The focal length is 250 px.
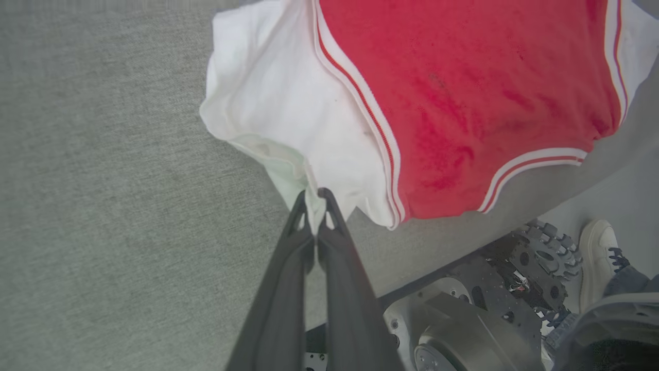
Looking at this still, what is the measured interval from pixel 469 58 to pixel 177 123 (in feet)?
0.673

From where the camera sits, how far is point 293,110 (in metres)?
0.146

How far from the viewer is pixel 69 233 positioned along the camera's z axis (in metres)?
0.122

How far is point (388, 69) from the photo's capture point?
0.546 ft

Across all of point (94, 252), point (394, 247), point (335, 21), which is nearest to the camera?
point (94, 252)

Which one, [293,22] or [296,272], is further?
[293,22]

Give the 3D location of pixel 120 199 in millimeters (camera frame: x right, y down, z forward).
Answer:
(-109, 11, 129)

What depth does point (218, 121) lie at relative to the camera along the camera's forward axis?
125mm

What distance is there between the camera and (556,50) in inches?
8.50

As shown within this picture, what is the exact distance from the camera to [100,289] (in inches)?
4.99

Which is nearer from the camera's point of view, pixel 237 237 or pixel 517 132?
pixel 237 237

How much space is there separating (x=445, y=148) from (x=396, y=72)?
6.2cm

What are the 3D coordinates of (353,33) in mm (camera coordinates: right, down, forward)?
(17, -92, 158)

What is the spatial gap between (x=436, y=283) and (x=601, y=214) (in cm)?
85.1

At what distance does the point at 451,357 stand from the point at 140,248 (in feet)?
1.174

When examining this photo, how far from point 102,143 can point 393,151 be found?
161mm

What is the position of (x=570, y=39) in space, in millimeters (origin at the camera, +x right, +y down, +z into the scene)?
(230, -131, 222)

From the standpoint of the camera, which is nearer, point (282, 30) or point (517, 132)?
point (282, 30)

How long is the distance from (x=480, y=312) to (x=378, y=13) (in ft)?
1.203

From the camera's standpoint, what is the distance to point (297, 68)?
5.75 inches

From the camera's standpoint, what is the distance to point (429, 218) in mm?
174

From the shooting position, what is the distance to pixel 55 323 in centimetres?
12.1

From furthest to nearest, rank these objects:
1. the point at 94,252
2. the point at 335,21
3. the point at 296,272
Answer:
the point at 335,21 → the point at 94,252 → the point at 296,272
